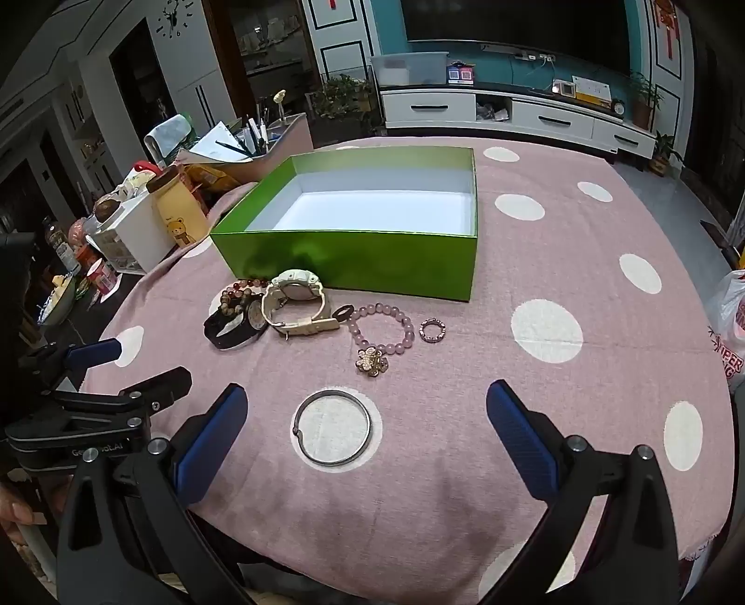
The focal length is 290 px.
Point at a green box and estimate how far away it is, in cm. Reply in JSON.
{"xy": [376, 219], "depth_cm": 35.9}
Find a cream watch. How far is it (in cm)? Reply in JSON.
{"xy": [296, 284], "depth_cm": 26.3}
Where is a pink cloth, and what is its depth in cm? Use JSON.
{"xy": [412, 526], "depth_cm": 14.3}
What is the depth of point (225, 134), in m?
0.49
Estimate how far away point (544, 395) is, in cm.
18.3
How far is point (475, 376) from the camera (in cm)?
20.7
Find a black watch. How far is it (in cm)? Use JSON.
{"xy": [254, 324], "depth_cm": 25.7}
